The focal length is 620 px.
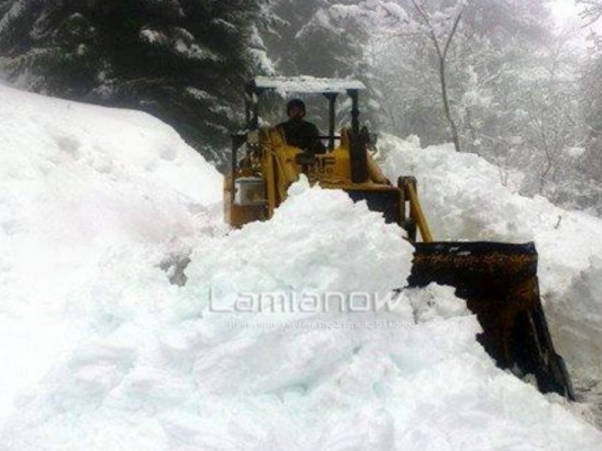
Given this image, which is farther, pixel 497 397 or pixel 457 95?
pixel 457 95

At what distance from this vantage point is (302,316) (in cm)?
395

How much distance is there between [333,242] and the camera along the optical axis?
4.13m

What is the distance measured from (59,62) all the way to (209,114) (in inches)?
108

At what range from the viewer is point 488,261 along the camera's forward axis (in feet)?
16.0

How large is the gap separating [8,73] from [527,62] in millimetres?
23920

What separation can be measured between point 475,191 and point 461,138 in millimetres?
18324

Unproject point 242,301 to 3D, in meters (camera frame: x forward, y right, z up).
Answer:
(4.09, -0.38, -0.50)

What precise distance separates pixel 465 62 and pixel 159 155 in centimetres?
2111

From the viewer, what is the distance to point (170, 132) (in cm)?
974

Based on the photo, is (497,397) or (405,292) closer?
(497,397)

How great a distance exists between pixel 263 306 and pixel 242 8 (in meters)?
8.96

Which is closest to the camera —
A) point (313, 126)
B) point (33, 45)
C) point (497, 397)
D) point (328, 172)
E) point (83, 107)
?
point (497, 397)

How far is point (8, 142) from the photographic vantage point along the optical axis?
6.57m

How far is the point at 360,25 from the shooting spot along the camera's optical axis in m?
22.3

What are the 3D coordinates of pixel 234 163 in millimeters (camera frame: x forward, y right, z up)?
(7440, -793, 739)

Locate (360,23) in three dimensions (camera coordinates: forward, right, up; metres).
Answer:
(21.88, 2.10, 7.14)

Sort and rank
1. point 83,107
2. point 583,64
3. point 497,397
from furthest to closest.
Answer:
point 583,64 > point 83,107 > point 497,397

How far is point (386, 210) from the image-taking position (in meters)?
6.07

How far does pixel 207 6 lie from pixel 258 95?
195 inches

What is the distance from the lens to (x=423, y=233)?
19.4 feet

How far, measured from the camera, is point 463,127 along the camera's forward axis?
90.2 feet

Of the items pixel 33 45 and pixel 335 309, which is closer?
pixel 335 309
